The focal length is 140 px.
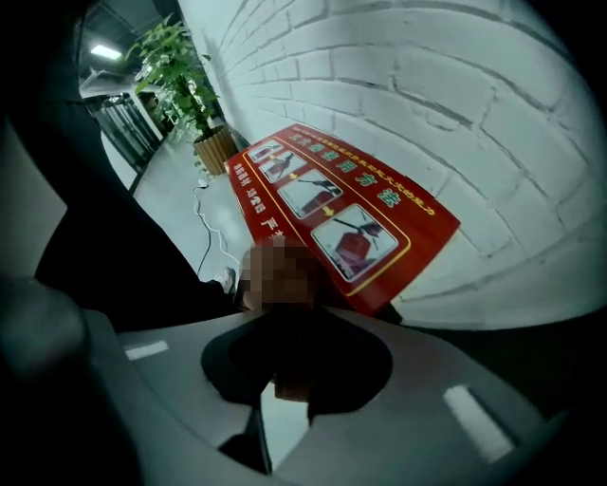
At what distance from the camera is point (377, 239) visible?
11.7 centimetres

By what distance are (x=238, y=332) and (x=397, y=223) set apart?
0.148 meters

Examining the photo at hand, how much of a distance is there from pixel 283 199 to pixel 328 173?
0.065 meters

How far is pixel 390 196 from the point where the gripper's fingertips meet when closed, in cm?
14.1

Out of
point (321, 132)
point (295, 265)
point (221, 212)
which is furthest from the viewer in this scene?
point (221, 212)

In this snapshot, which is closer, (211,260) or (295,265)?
(295,265)

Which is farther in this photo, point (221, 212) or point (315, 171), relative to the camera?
point (221, 212)

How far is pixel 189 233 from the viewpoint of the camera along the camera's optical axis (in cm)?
94.3

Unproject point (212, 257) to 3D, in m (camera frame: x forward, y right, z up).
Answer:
(0.817, -0.576, -0.113)

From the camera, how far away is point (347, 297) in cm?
10.5

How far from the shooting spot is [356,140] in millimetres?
231

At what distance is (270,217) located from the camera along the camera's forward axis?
15.3 cm

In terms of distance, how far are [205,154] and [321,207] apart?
1429mm

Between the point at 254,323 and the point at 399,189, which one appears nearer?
the point at 254,323

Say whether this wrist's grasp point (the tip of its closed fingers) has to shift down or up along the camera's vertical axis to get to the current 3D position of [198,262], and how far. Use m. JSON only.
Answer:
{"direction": "down", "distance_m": 0.096}

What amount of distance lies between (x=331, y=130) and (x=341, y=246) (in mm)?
288

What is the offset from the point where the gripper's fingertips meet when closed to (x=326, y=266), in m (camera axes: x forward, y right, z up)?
(0.010, 0.026, 0.031)

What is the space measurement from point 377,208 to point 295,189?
9.4cm

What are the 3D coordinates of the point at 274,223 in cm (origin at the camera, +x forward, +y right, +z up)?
(14.8, -3.1, 1.7)

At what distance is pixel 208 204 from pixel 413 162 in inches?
51.66

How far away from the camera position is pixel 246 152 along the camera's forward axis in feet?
0.805

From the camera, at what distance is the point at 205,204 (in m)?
1.052

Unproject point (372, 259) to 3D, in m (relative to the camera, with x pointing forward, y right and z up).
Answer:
(0.111, 0.057, -0.016)

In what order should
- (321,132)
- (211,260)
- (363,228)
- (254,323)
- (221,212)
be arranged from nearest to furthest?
(254,323) < (363,228) < (321,132) < (211,260) < (221,212)

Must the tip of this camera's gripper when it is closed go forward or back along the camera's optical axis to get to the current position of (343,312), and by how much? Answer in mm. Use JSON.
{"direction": "back", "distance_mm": 20}

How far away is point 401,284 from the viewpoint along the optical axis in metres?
0.096

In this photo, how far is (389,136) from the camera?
0.170 meters
